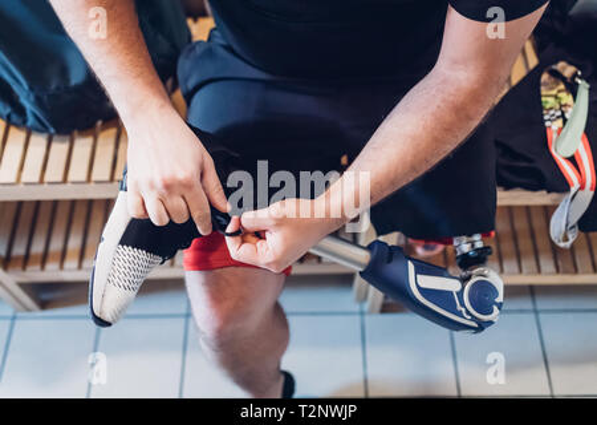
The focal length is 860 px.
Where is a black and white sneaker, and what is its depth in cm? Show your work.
Pixel: (142, 247)
Opposite edges: (89, 306), (224, 149)
Size in pixels = √((224 − 89)² + (306 − 149)²) = 207 px
Real size ≈ 24.8 cm
Depth = focal length × real size ÷ size in pixels = 860 × 24.8 ÷ 207 = 103.0 cm
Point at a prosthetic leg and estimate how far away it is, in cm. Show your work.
Pixel: (372, 264)
Opposite edges: (101, 245), (499, 284)
Size in pixels = √((499 − 101)² + (284 − 245)²) = 400 px
Real size ≈ 48.4 cm
Depth = focal length × real size ÷ size in pixels = 860 × 48.4 ÷ 400 = 104.1 cm
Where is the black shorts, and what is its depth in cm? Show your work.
Pixel: (334, 134)
Opposite edges: (181, 68), (494, 206)
Size in pixels = √((494 − 181)² + (206 − 68)²) = 342 px
Real size ≈ 44.2 cm
Depth = focal length × real size ÷ size in pixels = 860 × 44.2 ÷ 342 = 111.1 cm
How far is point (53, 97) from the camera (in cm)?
115.6
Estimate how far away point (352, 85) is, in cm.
111.8
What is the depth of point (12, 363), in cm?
145.4
